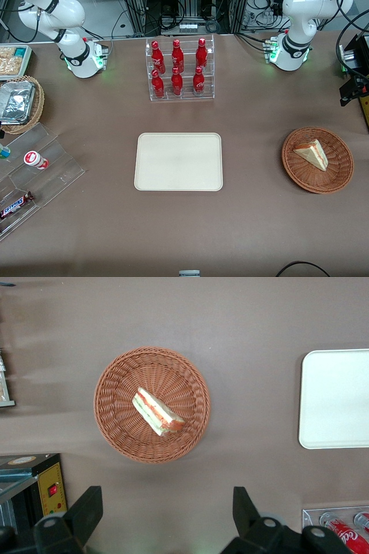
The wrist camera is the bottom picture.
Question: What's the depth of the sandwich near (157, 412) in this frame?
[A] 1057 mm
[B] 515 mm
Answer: [B] 515 mm

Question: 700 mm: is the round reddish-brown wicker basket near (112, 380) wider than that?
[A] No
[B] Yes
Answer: [A] No

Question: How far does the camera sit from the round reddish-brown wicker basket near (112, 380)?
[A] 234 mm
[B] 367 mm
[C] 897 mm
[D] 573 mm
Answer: [D] 573 mm

